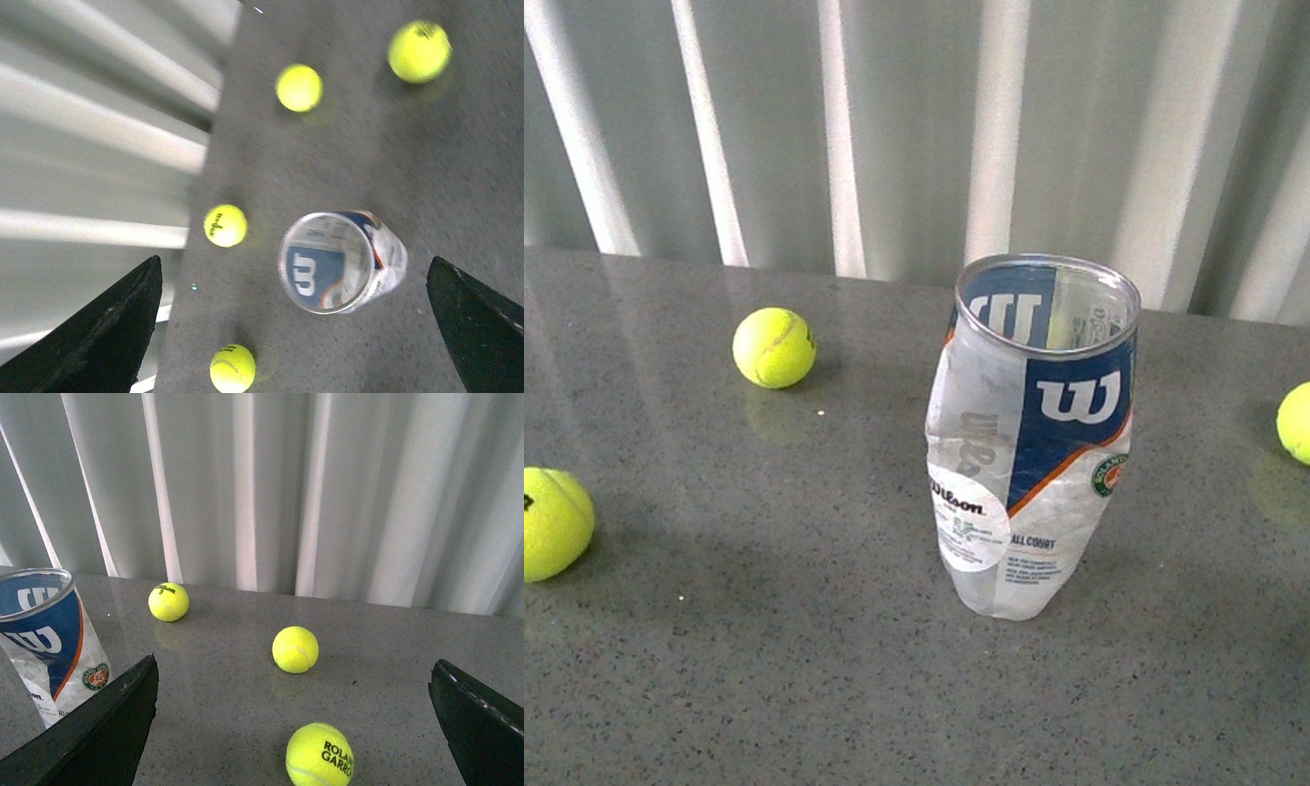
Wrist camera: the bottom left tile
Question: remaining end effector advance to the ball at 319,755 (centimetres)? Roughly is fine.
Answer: approximately 11cm

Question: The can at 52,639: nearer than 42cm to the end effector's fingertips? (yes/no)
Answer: yes

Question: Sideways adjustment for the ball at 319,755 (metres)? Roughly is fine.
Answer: 0.04m to the right

